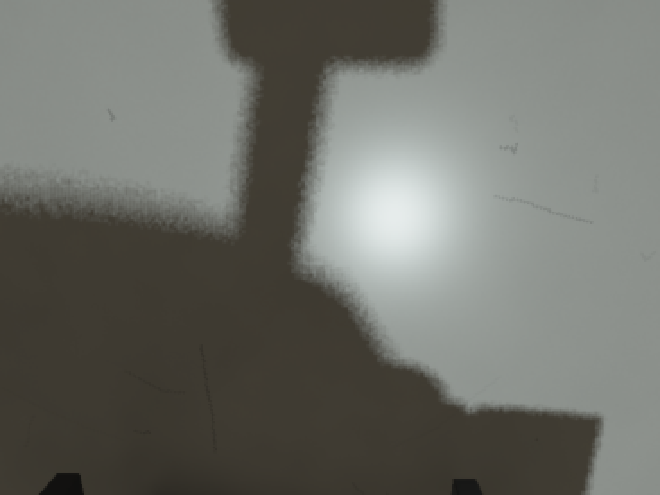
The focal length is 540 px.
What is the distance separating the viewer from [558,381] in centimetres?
12.6

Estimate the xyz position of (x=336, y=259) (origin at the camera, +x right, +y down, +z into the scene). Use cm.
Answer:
(0.2, 0.3, 12.3)

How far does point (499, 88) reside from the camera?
4.44 inches

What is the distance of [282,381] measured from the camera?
13.0cm

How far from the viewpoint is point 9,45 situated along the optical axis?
11.8 centimetres

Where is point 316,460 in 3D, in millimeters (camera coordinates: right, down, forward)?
(-3, 56, 135)

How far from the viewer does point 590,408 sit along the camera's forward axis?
12.7 cm

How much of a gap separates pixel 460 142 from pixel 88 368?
0.338 feet

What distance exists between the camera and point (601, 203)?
116 mm

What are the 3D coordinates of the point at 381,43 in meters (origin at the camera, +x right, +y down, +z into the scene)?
(0.010, -0.040, 0.113)

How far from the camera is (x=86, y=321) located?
0.13m

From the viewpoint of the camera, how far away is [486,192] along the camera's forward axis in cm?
11.7

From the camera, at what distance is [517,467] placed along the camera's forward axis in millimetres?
131

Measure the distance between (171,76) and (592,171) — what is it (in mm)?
90
